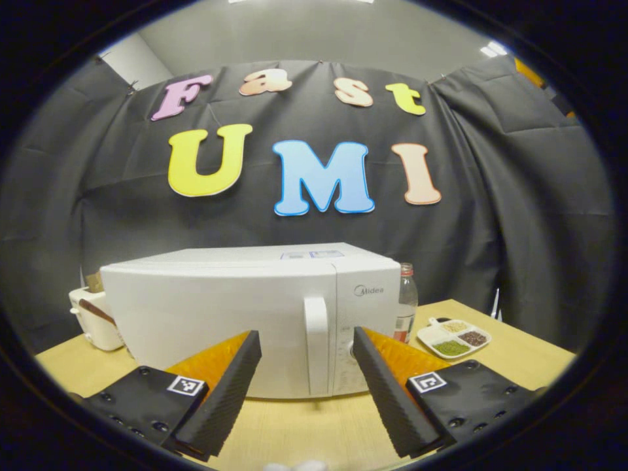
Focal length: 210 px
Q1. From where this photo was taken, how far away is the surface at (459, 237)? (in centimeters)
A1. 74 centimeters.

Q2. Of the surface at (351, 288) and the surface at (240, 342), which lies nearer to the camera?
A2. The surface at (240, 342) is nearer.

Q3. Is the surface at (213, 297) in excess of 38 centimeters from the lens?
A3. No.

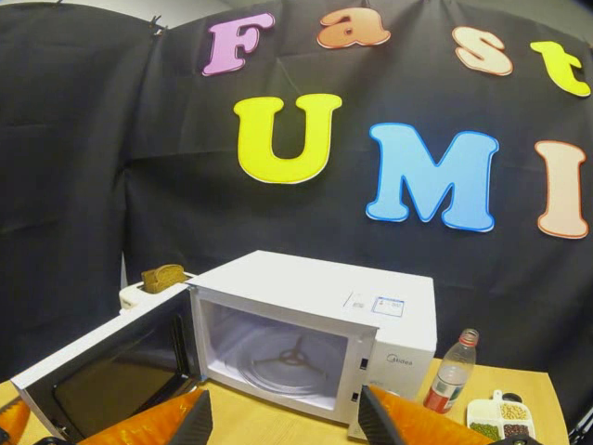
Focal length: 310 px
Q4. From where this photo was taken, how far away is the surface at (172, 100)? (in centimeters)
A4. 92 centimeters.

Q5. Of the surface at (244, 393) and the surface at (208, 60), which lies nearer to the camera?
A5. The surface at (244, 393) is nearer.

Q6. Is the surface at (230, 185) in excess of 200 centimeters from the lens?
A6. No.

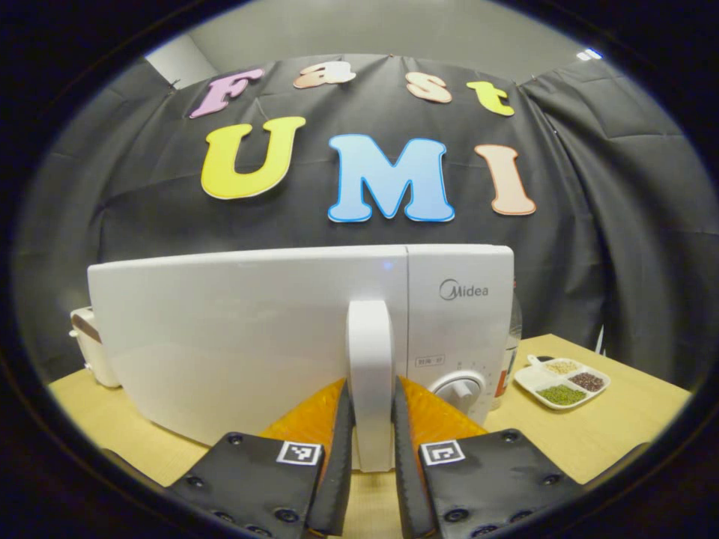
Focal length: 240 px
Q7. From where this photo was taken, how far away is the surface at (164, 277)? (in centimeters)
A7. 14 centimeters.

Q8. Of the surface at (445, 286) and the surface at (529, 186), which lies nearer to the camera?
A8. The surface at (445, 286) is nearer.

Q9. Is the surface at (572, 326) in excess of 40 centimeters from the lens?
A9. Yes.

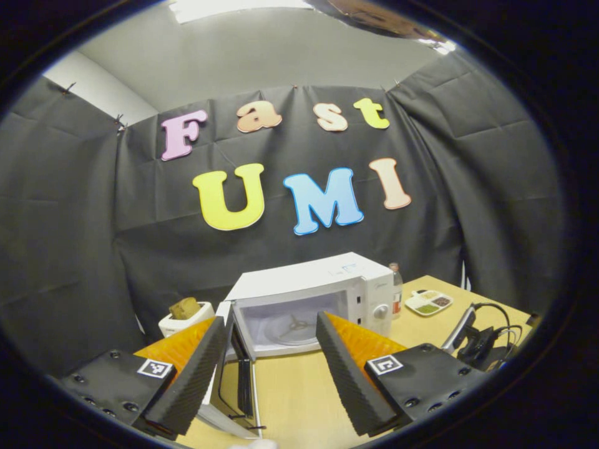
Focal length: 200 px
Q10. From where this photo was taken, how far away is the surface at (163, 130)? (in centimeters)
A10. 85 centimeters.

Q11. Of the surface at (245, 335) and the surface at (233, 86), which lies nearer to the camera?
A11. The surface at (245, 335) is nearer.

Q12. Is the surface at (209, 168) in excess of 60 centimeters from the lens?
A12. Yes.

